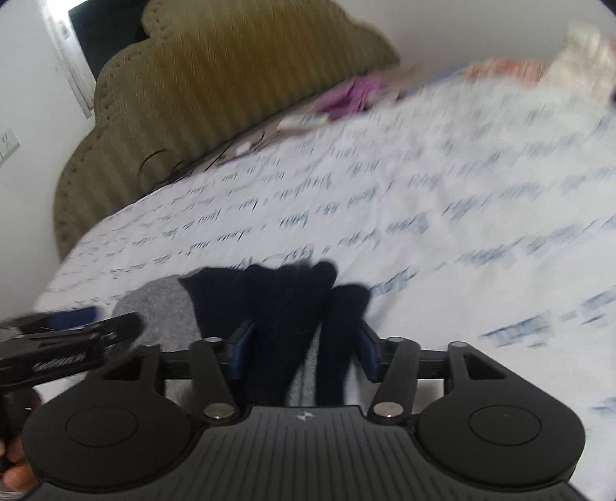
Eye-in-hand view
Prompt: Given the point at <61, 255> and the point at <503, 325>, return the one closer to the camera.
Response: The point at <503, 325>.

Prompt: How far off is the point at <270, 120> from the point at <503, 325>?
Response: approx 118.8 cm

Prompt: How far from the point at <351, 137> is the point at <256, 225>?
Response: Roughly 22.4 cm in a straight line.

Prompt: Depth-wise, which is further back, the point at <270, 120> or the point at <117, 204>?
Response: the point at <270, 120>

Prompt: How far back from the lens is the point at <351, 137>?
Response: About 43.0 cm.

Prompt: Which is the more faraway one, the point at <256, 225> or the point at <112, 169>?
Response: That would be the point at <112, 169>.

